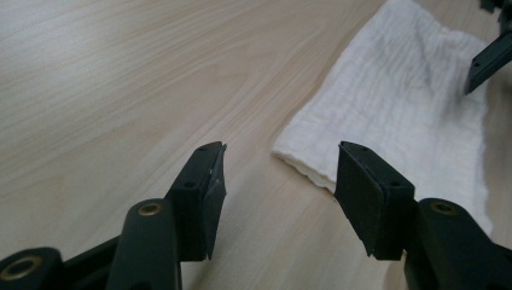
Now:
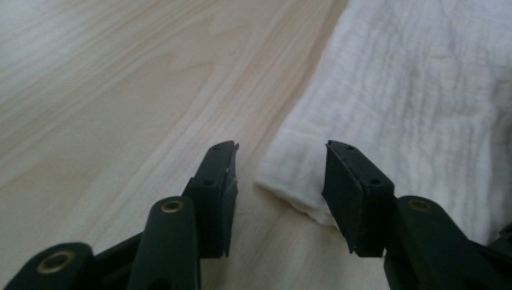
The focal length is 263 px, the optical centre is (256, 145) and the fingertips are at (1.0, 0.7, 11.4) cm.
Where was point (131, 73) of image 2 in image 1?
[190, 74]
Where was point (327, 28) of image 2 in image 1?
[332, 60]
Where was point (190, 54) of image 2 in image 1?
[231, 67]
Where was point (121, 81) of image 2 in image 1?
[183, 79]
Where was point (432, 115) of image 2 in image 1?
[408, 125]
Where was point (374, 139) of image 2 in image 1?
[360, 133]
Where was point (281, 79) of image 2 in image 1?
[295, 88]
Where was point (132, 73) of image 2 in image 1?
[190, 74]
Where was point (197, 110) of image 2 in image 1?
[234, 104]
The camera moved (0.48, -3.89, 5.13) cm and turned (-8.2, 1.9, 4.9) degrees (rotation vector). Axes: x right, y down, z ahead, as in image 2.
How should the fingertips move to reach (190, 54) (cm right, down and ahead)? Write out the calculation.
Same point in image 1: (231, 67)
Lens distortion: small
Without the rotation = (231, 67) rotated by (8.2, -1.9, -4.9) degrees = (212, 27)
Disparity in y = 27 - 54 = -27 px
Pixels from centre = 27 - 145 = -118 px
Depth = (focal length * move down - pixels from centre * move ahead) / disparity = (263 * (-3.89) - (-118) * 5.13) / (-27) = (-1023.07 - (-605.34)) / (-27) = -417.73 / (-27) = 15.5 cm
Right of the camera = (x - centre x) * depth / focal length = (190 - 256) * 15.5 / 263 = -3.9 cm
Down from the camera = (y - centre y) * depth / focal length = (54 - 145) * 15.5 / 263 = -5.4 cm
Offset = (right, down, depth) - fingertips = (-3.9, -5.4, 15.5) - (1.0, 0.7, 11.4) = (-4.9, -6.1, 4.1) cm
Between the fingers? no
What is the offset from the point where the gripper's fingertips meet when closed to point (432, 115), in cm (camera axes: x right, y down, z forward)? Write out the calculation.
Same point in image 1: (408, 125)
Lens distortion: small
Without the rotation = (408, 125) rotated by (8.2, -1.9, -4.9) degrees = (396, 74)
Disparity in y = 74 - 115 = -41 px
Pixels from centre = 74 - 145 = -71 px
Depth = (focal length * move down - pixels from centre * move ahead) / disparity = (263 * (-3.89) - (-71) * 5.13) / (-41) = (-1023.07 - (-364.23)) / (-41) = -658.84 / (-41) = 16.1 cm
Right of the camera ~ 11.0 cm
Down from the camera ~ -1.8 cm
Offset = (right, down, depth) - fingertips = (11.0, -1.8, 16.1) - (1.0, 0.7, 11.4) = (10.0, -2.5, 4.7) cm
Between the fingers? no
